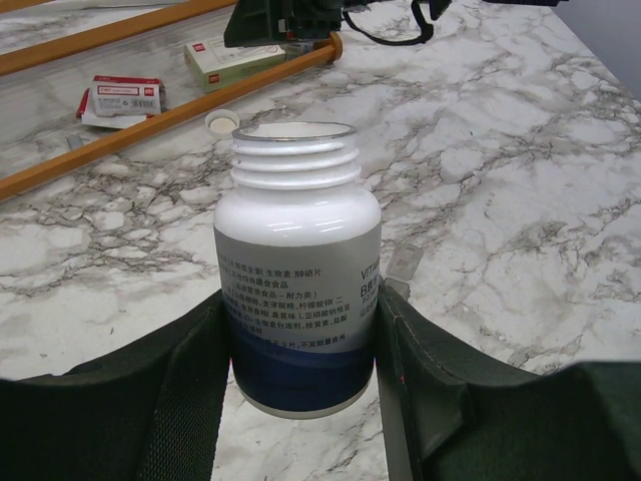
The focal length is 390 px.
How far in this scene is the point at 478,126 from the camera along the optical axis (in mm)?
553

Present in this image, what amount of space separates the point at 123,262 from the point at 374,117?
1.165ft

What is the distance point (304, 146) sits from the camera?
97 millimetres

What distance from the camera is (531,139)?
559mm

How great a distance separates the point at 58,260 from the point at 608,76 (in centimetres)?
85.3

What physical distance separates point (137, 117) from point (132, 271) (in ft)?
0.602

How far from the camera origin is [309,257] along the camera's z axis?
0.101m

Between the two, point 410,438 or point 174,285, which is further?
point 174,285

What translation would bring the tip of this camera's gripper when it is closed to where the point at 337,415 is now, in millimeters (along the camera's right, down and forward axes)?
(19, 132, 199)

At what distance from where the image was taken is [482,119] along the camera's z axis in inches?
22.11

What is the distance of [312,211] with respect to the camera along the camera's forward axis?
0.102 metres

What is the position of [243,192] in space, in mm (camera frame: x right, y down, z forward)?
(-22, -14, 106)

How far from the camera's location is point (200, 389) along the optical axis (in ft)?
0.334

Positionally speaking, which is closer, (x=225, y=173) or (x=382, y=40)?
(x=225, y=173)

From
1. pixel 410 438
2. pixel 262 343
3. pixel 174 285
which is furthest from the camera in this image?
pixel 174 285

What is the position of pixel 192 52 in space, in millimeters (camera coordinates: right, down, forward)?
(-160, -235, 474)

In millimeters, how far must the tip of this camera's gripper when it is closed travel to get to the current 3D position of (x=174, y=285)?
269

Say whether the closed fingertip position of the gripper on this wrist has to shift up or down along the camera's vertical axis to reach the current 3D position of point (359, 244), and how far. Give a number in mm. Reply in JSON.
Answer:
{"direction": "up", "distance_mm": 19}

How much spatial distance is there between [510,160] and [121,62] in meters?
0.528

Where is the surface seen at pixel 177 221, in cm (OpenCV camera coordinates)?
(-15.4, -2.5, 41.1)

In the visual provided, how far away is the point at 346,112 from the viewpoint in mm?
524

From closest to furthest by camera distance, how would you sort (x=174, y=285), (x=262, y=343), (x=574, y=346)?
(x=262, y=343) < (x=174, y=285) < (x=574, y=346)

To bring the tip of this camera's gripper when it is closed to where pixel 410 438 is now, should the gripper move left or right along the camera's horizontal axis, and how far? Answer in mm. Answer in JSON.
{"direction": "right", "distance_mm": 27}

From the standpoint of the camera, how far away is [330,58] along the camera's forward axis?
54.7 cm

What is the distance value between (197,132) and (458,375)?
1.529ft

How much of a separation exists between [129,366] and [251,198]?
50 millimetres

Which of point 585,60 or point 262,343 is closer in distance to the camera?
point 262,343
